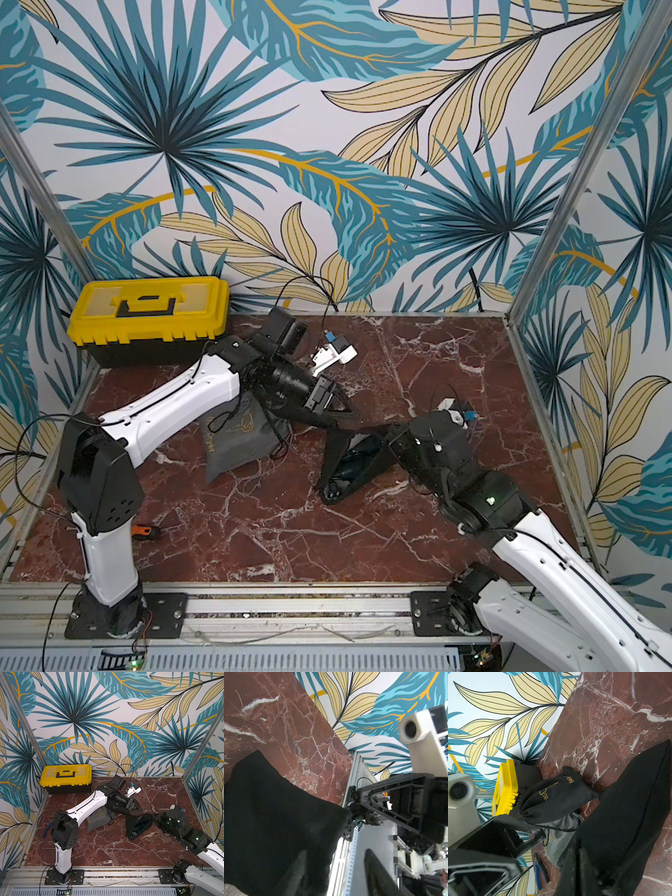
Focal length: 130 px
depth from camera for point (451, 878)
Tell me briefly.
Point (451, 878) sits about 13.9 centimetres away.
Can you tell how far the closed black printed pouch @ (555, 797) is from the camera? Tell me briefly.
It's 33.7 centimetres away.
What's the z-distance of point (560, 809) from the camera? Tell me briefly.
About 34.0 centimetres.
